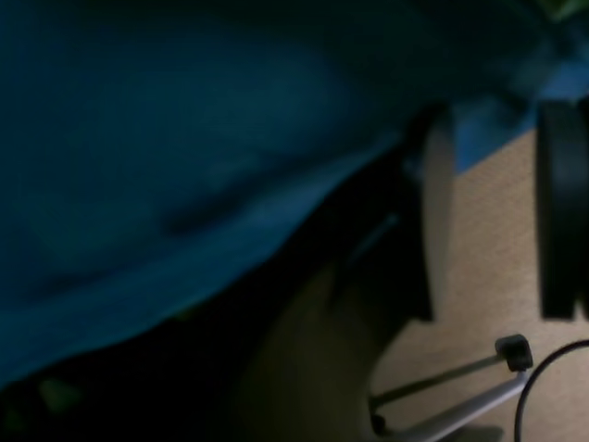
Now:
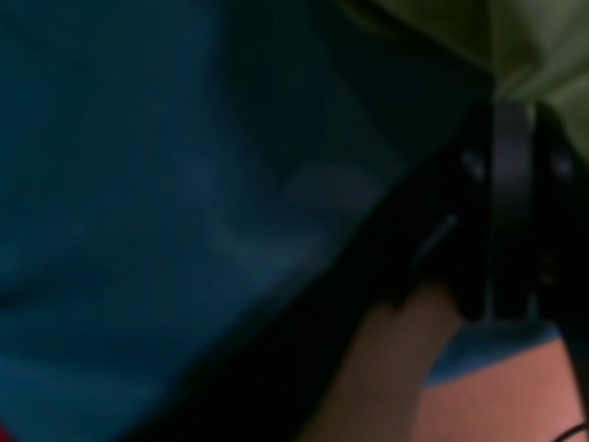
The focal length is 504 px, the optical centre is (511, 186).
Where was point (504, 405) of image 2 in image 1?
[491, 297]
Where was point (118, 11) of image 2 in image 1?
out of view
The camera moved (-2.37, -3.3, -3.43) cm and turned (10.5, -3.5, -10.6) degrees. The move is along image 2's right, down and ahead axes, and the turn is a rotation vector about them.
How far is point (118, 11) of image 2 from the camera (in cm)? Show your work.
Same point in image 1: out of view, so can't triangulate
Depth by eye ≈ 15.3 cm
